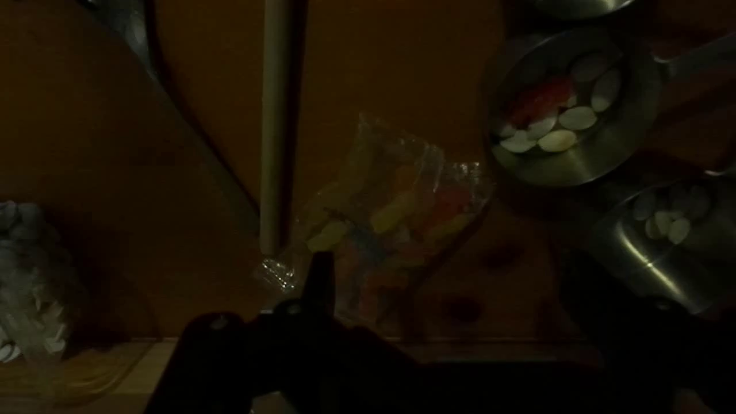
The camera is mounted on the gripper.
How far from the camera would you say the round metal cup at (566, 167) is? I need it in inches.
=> The round metal cup at (566, 167) sits about 7.8 in away.
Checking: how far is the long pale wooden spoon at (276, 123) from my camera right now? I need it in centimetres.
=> About 21.7 cm from the camera.
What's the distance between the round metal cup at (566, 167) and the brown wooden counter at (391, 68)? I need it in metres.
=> Estimated: 0.095 m.
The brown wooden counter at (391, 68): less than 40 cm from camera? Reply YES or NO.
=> YES
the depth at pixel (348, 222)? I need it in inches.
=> Pixel (348, 222) sits about 10.0 in away.
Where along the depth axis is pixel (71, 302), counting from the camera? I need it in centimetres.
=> I'd estimate 28.0 cm.
